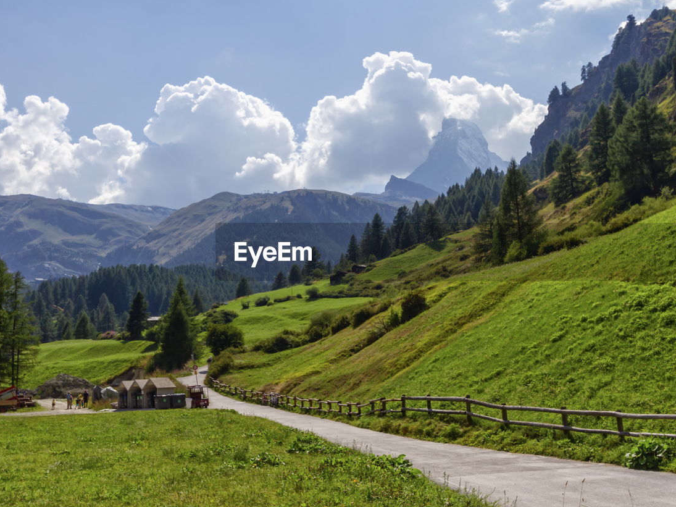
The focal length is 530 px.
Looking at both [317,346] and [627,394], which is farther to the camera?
[317,346]

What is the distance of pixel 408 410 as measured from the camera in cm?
2876

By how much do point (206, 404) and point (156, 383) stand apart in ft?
20.7

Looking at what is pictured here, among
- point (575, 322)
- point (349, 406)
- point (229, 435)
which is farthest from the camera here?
point (349, 406)

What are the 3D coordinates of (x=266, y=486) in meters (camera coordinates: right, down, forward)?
(-1.63, 5.32, 12.08)

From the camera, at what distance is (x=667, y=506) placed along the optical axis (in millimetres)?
10818

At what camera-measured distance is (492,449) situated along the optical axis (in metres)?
20.4

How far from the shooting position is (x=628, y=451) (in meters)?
15.9

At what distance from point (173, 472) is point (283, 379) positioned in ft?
147

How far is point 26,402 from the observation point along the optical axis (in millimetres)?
55992

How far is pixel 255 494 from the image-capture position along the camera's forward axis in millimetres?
11191

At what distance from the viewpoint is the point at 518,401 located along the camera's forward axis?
78.1 ft

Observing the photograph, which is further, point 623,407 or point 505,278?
point 505,278

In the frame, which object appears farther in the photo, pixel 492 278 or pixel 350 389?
pixel 492 278

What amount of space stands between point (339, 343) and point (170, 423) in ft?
113

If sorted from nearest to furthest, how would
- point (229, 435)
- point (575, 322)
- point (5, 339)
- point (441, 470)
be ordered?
1. point (441, 470)
2. point (229, 435)
3. point (575, 322)
4. point (5, 339)

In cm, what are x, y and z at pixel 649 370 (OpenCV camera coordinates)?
(1194, 451, 2042)

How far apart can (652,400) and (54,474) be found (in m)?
19.3

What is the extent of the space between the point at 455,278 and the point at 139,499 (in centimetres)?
5449

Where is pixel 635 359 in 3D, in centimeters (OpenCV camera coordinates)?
(1211, 430, 2164)

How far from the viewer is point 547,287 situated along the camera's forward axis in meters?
36.7

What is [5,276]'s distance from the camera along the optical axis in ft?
208

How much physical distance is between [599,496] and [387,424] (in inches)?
703
